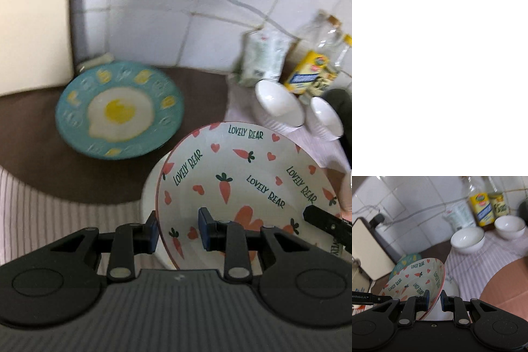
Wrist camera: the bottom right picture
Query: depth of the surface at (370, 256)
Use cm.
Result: approx. 42.1 centimetres
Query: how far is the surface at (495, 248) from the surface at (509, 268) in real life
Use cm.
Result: approx. 9.2 centimetres
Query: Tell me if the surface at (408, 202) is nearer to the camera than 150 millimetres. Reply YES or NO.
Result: NO
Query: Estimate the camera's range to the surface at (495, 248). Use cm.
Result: approx. 29.1 centimetres
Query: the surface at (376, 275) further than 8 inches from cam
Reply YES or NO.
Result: YES
